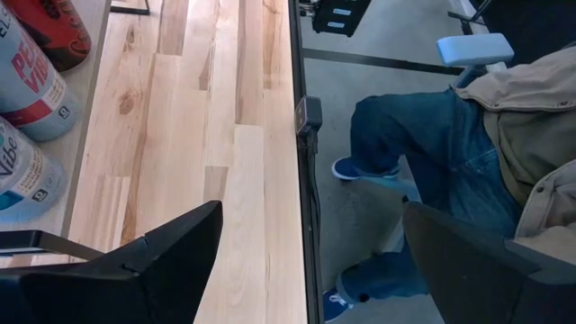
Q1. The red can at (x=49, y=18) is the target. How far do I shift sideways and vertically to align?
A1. To center the red can at (x=49, y=18) on the tool axis, the gripper moves 19.4 cm left and 8.5 cm up.

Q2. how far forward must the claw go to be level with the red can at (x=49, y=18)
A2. To be level with the red can at (x=49, y=18), the gripper must still advance 14.7 cm.

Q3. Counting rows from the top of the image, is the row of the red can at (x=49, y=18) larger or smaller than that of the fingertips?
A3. The row number is smaller for the red can at (x=49, y=18).

